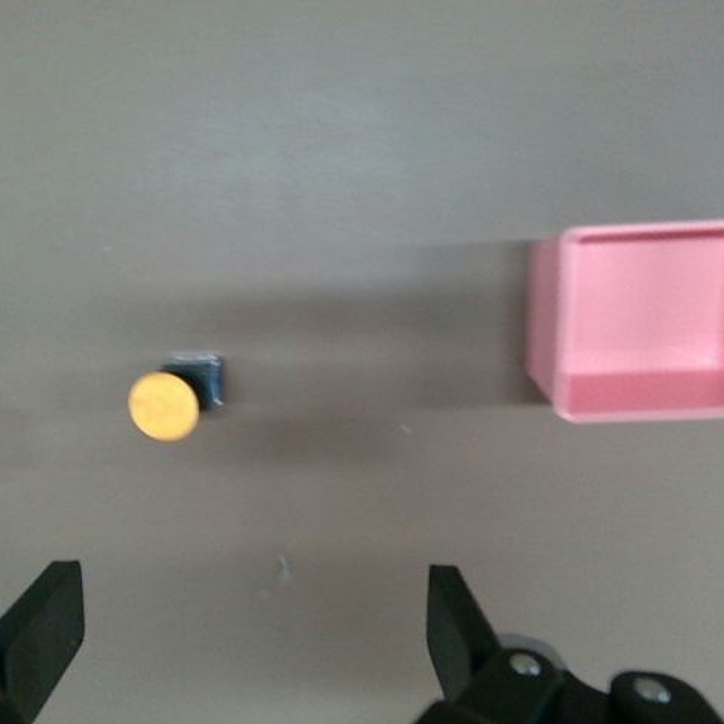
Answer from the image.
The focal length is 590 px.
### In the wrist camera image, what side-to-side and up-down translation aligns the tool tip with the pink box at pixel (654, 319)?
25.0 cm to the right and 6.5 cm up, roughly.

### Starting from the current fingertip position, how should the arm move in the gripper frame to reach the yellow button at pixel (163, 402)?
Estimate: 6.4 cm to the left, 2.0 cm up and 16.9 cm forward.

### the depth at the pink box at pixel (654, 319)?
Approximately 39.0 cm.

